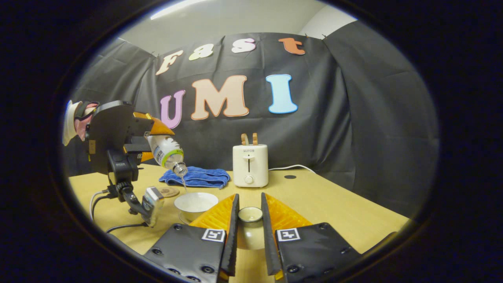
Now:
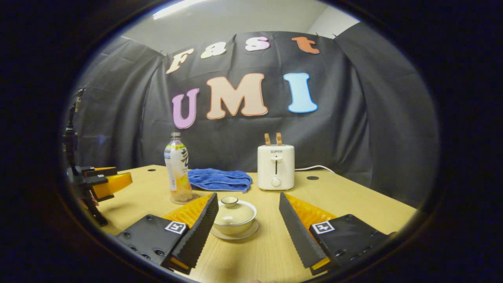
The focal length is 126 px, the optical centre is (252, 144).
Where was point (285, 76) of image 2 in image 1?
[267, 78]
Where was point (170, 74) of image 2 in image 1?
[159, 75]
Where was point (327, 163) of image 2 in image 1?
[306, 162]
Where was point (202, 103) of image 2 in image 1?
[187, 105]
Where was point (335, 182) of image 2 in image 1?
[312, 182]
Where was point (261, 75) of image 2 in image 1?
[244, 77]
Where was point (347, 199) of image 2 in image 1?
[319, 198]
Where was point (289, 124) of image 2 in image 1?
[269, 125]
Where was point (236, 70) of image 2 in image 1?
[220, 72]
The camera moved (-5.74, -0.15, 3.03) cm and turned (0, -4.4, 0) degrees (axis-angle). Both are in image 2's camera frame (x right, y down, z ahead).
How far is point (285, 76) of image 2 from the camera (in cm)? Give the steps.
In image 1: (267, 78)
Lens distortion: too large to triangulate
Depth by eye ≈ 72.1 cm
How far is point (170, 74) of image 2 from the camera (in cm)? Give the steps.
In image 1: (159, 75)
Lens distortion: too large to triangulate
Depth by eye ≈ 90.3 cm
